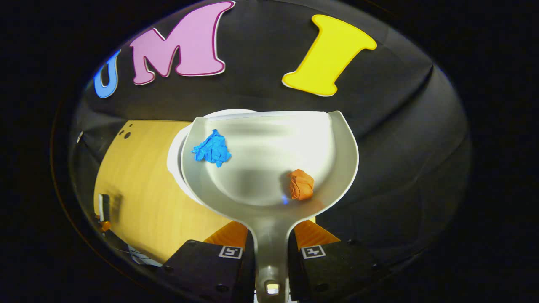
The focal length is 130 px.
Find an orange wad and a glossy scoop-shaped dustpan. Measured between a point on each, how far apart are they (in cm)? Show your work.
Orange wad: pixel (301, 184), depth ≈ 14.4 cm
Glossy scoop-shaped dustpan: pixel (337, 168), depth ≈ 14.9 cm
Difference across the image ≈ 5.0 cm
Depth difference = 14.9 − 14.4 = 0.5 cm
Total distance = √(difference across the image² + depth difference²) = √(5.0² + 0.5²) = 5.0 cm
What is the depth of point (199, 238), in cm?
25.1
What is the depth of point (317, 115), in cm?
17.1
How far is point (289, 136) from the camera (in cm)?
17.6
